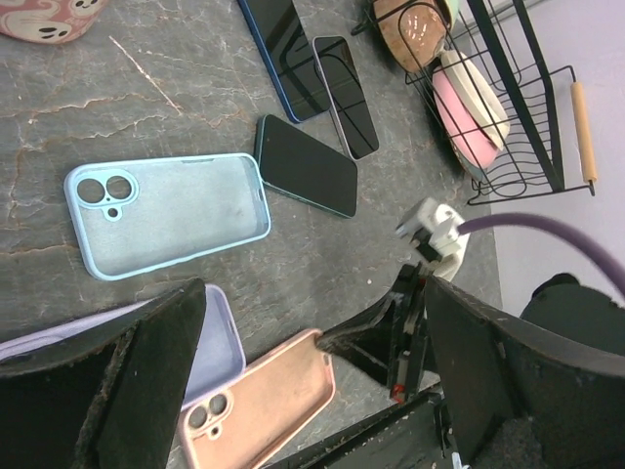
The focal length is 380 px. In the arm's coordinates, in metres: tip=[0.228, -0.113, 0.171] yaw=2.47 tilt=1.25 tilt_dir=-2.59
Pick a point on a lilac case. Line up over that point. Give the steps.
Lilac case: at (220, 359)
Spot straight below the gripper: (141, 300)
Error right in the picture ≈ 0.063 m
Error up in the picture ≈ -0.041 m
Picture right, in the arm's axes = (cos(yaw), sin(yaw)) = (cos(2.47), sin(2.47)) = (-0.783, 0.622)
Picture up, in the arm's axes = (-sin(yaw), cos(yaw)) = (-0.622, -0.783)
Move = error right × picture right + error up × picture up = 0.063 × (-0.783, 0.622) + (-0.041) × (-0.622, -0.783) = (-0.024, 0.071) m
Goal = tip + move = (0.228, -0.113) + (-0.024, 0.071) = (0.204, -0.042) m
Distance to move = √((-0.024)² + 0.071²) = 0.075 m
Lined up to begin with (within 0.02 m)? 0.075 ≥ 0.02, so no
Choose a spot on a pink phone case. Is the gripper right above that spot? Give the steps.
Pink phone case: at (285, 388)
Spot straight below the gripper: (141, 300)
Error right in the picture ≈ 0.134 m
Error up in the picture ≈ -0.071 m
Picture right, in the arm's axes = (cos(yaw), sin(yaw)) = (cos(2.47), sin(2.47)) = (-0.783, 0.622)
Picture up, in the arm's axes = (-sin(yaw), cos(yaw)) = (-0.622, -0.783)
Move = error right × picture right + error up × picture up = 0.134 × (-0.783, 0.622) + (-0.071) × (-0.622, -0.783) = (-0.061, 0.139) m
Goal = tip + move = (0.228, -0.113) + (-0.061, 0.139) = (0.167, 0.026) m
Distance to move = √((-0.061)² + 0.139²) = 0.152 m
Lined up (within 0.02 m)? 0.152 ≥ 0.02, so no
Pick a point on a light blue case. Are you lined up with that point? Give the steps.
Light blue case: at (187, 207)
Spot straight below the gripper: (141, 300)
Error right in the picture ≈ 0.028 m
Error up in the picture ≈ 0.073 m
Picture right, in the arm's axes = (cos(yaw), sin(yaw)) = (cos(2.47), sin(2.47)) = (-0.783, 0.622)
Picture up, in the arm's axes = (-sin(yaw), cos(yaw)) = (-0.622, -0.783)
Move = error right × picture right + error up × picture up = 0.028 × (-0.783, 0.622) + 0.073 × (-0.622, -0.783) = (-0.067, -0.040) m
Goal = tip + move = (0.228, -0.113) + (-0.067, -0.040) = (0.161, -0.153) m
Distance to move = √((-0.067)² + (-0.040)²) = 0.078 m
Lined up (within 0.02 m)? 0.078 ≥ 0.02, so no
